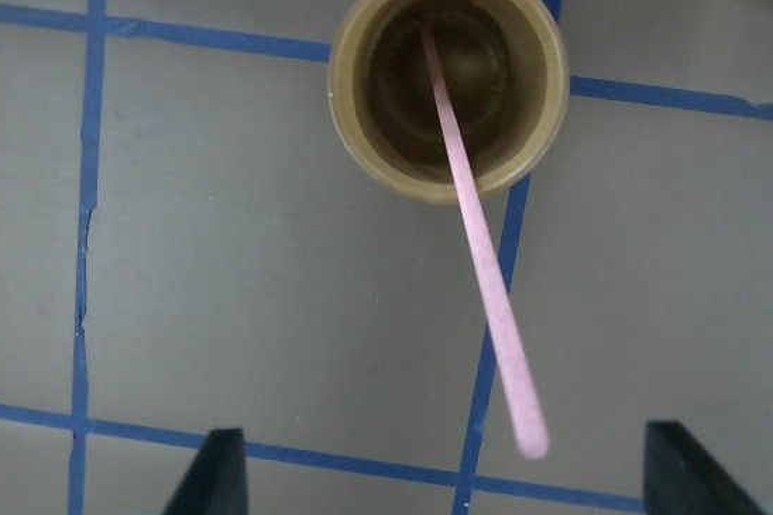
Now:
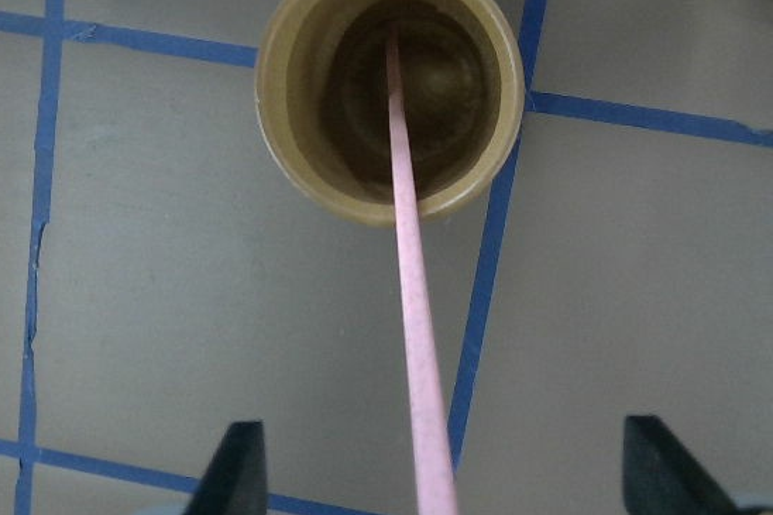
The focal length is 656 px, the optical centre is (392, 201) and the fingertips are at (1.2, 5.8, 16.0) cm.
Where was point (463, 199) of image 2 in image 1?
[514, 178]
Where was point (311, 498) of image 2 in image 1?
[346, 454]
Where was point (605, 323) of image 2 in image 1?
[620, 287]
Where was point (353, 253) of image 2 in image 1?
[386, 227]
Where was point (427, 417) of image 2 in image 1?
[514, 362]
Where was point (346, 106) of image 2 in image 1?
[381, 92]
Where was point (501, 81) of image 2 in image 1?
[547, 72]
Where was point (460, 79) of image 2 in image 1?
[487, 65]
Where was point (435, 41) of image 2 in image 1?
[463, 30]
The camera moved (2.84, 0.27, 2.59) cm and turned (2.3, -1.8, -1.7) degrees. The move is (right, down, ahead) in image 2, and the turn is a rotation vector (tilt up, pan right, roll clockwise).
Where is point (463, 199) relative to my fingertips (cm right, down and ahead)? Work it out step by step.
In image 1: (514, 178)
Lens distortion: small
With the camera's turn undone = (514, 178) rotated by (-2.3, 1.8, 1.7) degrees = (536, 208)
Parallax in x = 536 - 463 = 73 px
Pixels from centre = 536 - 392 = 144 px
Depth = (focal length * move right - pixels from centre * move ahead) / parallax = (656 * 2.84 - 144 * 2.59) / 73 = (1863.04 - 372.96) / 73 = 1490.08 / 73 = 20.4 cm
Right of the camera = (x - centre x) * depth / focal length = (463 - 392) * 20.4 / 656 = 2.2 cm
Down from the camera = (y - centre y) * depth / focal length = (199 - 201) * 20.4 / 656 = -0.1 cm
From the fingertips = (right, down, depth) - fingertips = (2.2, -0.1, 20.4) - (1.2, 5.8, 16.0) = (1.0, -5.9, 4.4) cm
Would the fingertips close on that exact spot? no
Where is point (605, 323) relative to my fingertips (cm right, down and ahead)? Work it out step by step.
In image 1: (620, 287)
Lens distortion: small
With the camera's turn undone = (620, 287) rotated by (-2.3, 1.8, 1.7) degrees = (642, 322)
Parallax in x = 642 - 605 = 37 px
Pixels from centre = 642 - 392 = 250 px
Depth = (focal length * move right - pixels from centre * move ahead) / parallax = (656 * 2.84 - 250 * 2.59) / 37 = (1863.04 - 647.5) / 37 = 1215.54 / 37 = 32.9 cm
Right of the camera = (x - centre x) * depth / focal length = (605 - 392) * 32.9 / 656 = 10.7 cm
Down from the camera = (y - centre y) * depth / focal length = (323 - 201) * 32.9 / 656 = 6.1 cm
From the fingertips = (right, down, depth) - fingertips = (10.7, 6.1, 32.9) - (1.2, 5.8, 16.0) = (9.5, 0.3, 16.9) cm
Would the fingertips close on that exact spot? no
